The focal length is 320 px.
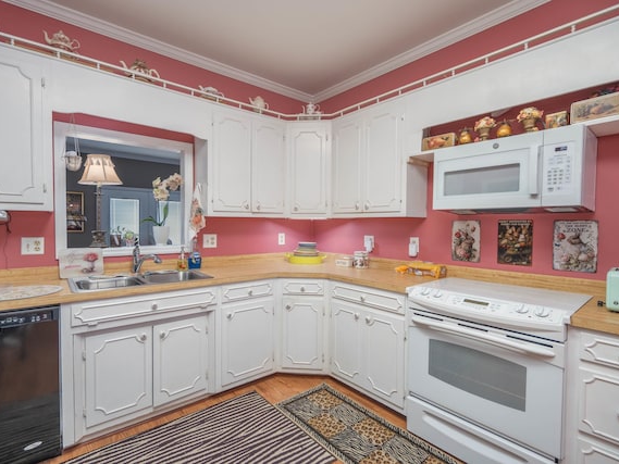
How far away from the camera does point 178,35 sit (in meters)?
2.49

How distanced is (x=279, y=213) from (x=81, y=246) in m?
1.59

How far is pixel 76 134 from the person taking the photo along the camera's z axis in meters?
2.28

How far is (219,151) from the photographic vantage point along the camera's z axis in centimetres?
266

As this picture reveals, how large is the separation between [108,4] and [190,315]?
2.20m

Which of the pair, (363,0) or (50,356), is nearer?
(50,356)

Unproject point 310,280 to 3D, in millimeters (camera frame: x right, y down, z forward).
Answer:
(9, 411, 2644)

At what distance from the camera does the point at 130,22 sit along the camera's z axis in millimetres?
2330

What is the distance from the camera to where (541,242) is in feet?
6.56

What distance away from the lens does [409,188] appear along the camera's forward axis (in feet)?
8.01

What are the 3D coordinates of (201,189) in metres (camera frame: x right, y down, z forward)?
(-0.92, -0.36, 2.70)

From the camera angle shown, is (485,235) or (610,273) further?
(485,235)

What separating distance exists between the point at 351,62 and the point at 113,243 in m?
2.59

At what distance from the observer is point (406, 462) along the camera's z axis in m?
1.75

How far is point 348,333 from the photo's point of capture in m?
2.46

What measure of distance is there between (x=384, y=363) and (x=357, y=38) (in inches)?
97.9

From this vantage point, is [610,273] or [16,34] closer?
[610,273]

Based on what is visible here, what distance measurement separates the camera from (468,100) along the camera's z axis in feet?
6.77

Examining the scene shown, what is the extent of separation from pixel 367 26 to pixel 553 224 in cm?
188

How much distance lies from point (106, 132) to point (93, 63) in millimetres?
491

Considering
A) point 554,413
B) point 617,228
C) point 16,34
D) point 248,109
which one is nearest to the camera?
point 554,413

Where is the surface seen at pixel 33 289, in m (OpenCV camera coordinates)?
(-1.58, 0.33, 1.80)

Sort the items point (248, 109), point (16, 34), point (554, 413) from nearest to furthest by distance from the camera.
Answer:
point (554, 413) < point (16, 34) < point (248, 109)
